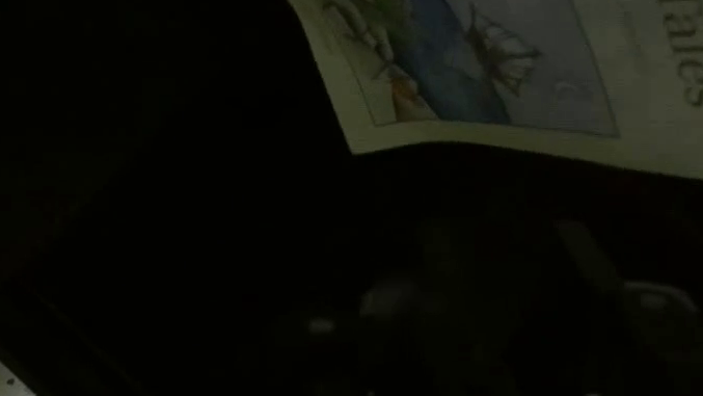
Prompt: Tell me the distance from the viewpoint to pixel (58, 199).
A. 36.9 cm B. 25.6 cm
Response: A.

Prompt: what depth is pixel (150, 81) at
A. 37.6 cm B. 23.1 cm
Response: A.

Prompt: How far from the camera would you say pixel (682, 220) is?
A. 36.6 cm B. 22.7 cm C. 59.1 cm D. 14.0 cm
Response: A.

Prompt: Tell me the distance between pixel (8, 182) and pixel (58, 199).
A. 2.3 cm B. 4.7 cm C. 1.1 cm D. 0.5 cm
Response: A.

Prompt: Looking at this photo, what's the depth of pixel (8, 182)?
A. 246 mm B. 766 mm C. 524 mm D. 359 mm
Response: D.

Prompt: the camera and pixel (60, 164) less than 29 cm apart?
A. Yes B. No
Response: B.

